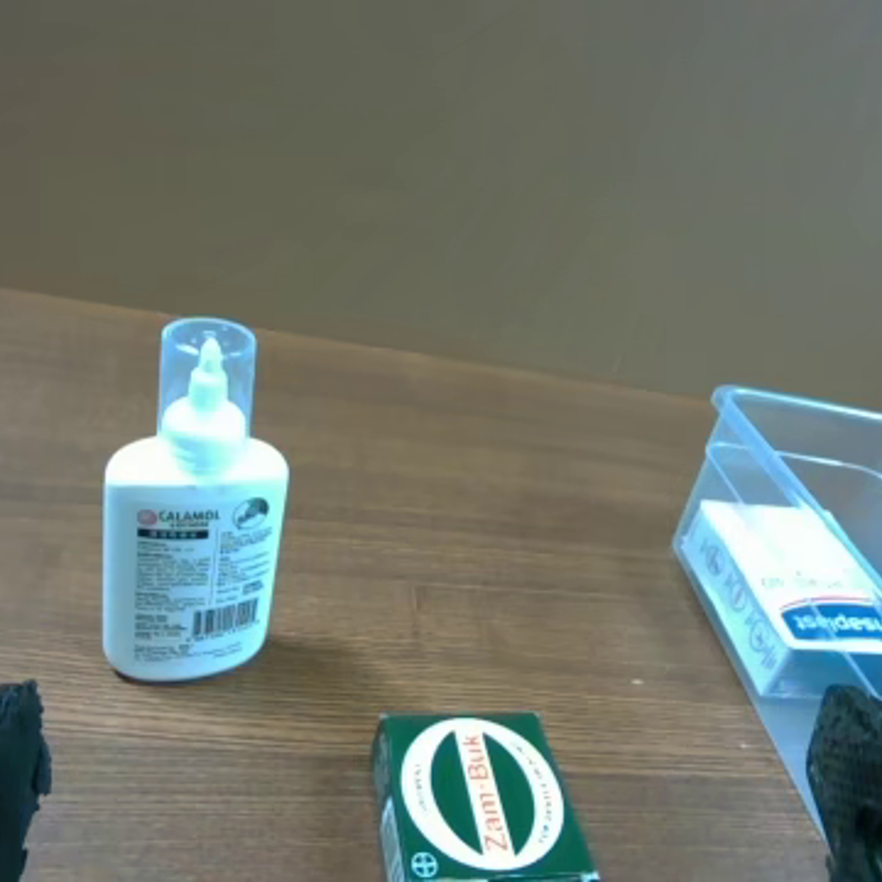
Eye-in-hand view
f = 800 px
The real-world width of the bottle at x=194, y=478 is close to 60 mm.
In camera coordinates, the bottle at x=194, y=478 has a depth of 262 mm.
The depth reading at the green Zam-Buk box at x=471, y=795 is 263 mm.
